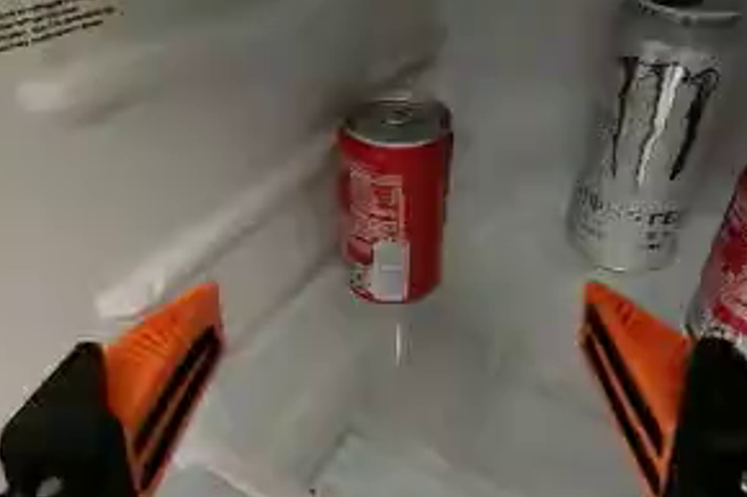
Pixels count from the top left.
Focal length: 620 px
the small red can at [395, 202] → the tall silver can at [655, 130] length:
5 in
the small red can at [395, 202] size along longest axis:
4 in
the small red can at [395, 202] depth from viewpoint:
12 in
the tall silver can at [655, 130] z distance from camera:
12 in
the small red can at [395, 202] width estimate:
2 in
